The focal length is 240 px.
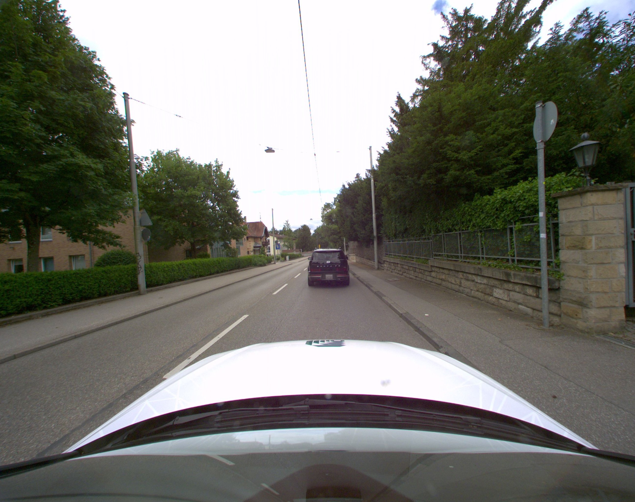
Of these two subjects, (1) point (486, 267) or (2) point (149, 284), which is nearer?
(1) point (486, 267)

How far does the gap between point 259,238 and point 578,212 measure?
212ft

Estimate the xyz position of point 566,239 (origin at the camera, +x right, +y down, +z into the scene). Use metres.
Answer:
(3.76, -0.16, 3.66)

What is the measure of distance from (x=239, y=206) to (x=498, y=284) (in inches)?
894

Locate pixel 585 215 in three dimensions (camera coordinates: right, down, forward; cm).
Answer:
(380, -49, 342)

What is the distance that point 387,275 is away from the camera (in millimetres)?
12716

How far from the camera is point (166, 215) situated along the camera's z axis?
771 inches

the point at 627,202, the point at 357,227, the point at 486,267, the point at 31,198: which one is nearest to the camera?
the point at 627,202

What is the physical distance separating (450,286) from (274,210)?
114 ft

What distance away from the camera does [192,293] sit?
1072cm

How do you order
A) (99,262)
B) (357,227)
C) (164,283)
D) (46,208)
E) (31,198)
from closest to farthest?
(31,198) < (46,208) < (164,283) < (357,227) < (99,262)

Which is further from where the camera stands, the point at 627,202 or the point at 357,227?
the point at 357,227

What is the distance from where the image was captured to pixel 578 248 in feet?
11.5

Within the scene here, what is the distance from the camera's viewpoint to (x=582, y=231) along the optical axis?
3435mm

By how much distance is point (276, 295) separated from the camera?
346 inches

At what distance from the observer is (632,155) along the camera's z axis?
4.81 m

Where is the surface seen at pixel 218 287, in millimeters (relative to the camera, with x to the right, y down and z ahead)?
(-5428, 1983, 12446)

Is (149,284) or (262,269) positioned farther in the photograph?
(262,269)

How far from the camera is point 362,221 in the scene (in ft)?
59.9

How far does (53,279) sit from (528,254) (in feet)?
43.3

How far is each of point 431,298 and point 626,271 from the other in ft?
11.4

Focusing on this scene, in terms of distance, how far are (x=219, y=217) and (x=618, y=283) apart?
884 inches

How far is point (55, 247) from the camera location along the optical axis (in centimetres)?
2177
